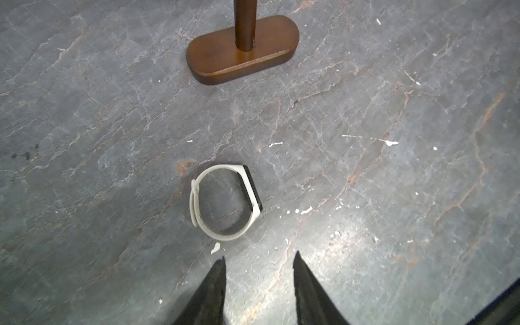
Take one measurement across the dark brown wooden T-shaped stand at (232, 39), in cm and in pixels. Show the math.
Actual size ~ 12.2 cm
Endpoints: (186, 55), (291, 20)
Size in the image = sqrt((291 - 186)**2 + (55 - 20)**2) = 111 px
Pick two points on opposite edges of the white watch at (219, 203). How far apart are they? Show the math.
Actual size ~ 6.9 cm
Endpoints: (190, 214), (256, 190)
Size in the image = sqrt((256 - 190)**2 + (214 - 190)**2) = 70 px
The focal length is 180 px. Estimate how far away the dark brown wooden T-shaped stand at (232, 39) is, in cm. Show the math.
Distance from the camera = focal length * actual size / size in the image = 180 * 12.2 / 111 = 19.8 cm
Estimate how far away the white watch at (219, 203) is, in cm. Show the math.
Distance from the camera = focal length * actual size / size in the image = 180 * 6.9 / 70 = 17.7 cm
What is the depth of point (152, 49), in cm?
20.3
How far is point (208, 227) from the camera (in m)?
0.18
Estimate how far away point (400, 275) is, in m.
0.19
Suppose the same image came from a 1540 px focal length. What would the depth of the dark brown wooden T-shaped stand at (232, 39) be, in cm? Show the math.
Distance from the camera = focal length * actual size / size in the image = 1540 * 12.2 / 111 = 169.3 cm
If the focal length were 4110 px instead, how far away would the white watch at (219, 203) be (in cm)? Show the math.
Distance from the camera = focal length * actual size / size in the image = 4110 * 6.9 / 70 = 405.1 cm
